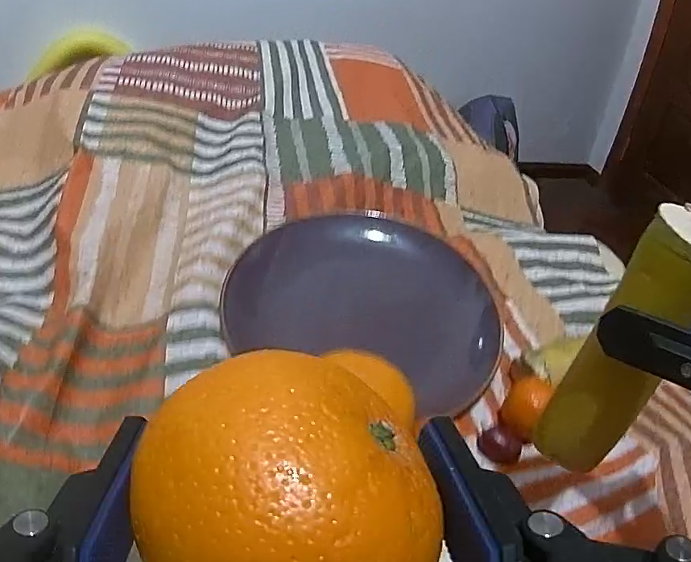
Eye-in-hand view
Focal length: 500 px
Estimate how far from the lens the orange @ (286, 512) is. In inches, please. 2.8 in
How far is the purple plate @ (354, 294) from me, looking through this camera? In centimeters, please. 35.5 cm
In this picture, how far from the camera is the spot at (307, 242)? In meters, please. 0.380 m
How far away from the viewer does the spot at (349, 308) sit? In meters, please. 0.345 m
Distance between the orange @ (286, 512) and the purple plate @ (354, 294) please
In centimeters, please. 28.7 cm
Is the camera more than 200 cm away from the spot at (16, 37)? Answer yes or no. no
